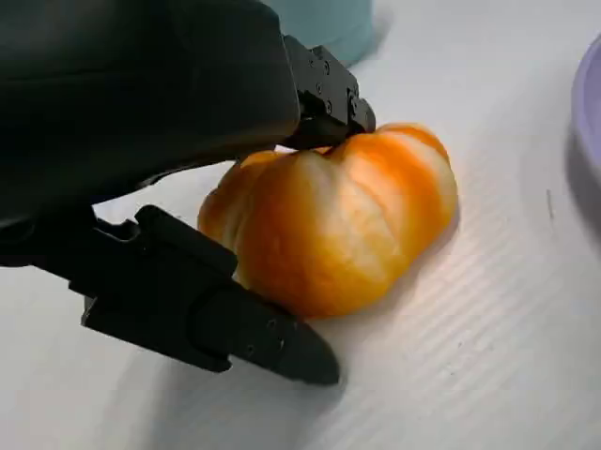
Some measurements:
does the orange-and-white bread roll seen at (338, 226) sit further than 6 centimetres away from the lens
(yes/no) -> Yes.
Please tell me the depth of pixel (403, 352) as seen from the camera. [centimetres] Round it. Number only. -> 13
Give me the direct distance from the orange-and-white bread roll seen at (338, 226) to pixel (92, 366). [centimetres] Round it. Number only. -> 14
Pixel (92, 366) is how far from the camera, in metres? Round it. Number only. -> 0.18
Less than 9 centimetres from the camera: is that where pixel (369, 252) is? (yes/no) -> No.
